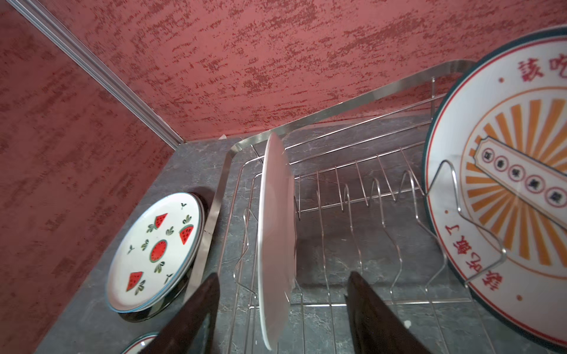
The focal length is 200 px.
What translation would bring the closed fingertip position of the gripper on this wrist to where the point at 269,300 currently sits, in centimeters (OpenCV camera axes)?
(-0.5, 2.3, 2.7)

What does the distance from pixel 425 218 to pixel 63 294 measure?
0.785m

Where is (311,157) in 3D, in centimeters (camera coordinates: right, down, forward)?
(5.8, -2.5, 37.0)

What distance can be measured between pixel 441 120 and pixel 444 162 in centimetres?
4.1

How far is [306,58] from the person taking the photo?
0.340 metres

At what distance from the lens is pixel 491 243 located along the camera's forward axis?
0.527 feet

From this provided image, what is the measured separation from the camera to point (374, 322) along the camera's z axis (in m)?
0.065

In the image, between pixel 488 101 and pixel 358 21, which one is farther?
pixel 358 21

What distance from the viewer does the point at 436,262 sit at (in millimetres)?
210

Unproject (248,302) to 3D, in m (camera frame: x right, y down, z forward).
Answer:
(-0.042, 0.167, 0.271)

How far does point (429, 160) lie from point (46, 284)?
0.797 meters

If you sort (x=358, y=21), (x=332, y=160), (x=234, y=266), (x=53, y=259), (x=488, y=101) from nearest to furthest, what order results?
(x=488, y=101) → (x=358, y=21) → (x=234, y=266) → (x=332, y=160) → (x=53, y=259)

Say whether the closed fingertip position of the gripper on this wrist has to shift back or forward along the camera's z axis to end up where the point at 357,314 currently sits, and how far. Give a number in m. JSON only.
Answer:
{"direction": "back", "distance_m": 0.018}

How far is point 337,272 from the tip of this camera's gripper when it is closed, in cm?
18.1

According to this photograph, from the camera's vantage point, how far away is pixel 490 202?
161mm

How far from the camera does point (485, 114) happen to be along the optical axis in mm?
162

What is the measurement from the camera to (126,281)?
0.359m

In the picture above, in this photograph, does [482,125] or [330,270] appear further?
[330,270]

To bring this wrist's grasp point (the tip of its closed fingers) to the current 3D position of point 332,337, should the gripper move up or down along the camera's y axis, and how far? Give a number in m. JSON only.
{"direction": "down", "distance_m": 0.116}

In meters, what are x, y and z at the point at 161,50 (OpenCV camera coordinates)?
(-0.254, -0.245, 0.428)

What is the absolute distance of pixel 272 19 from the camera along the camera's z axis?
0.308 metres

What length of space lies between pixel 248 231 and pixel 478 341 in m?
0.287

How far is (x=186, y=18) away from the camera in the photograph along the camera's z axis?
0.352 metres

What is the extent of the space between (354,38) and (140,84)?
557 mm

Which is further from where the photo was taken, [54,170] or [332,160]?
[54,170]

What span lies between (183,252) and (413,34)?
0.467 m

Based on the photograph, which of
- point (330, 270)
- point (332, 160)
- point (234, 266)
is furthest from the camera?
point (332, 160)
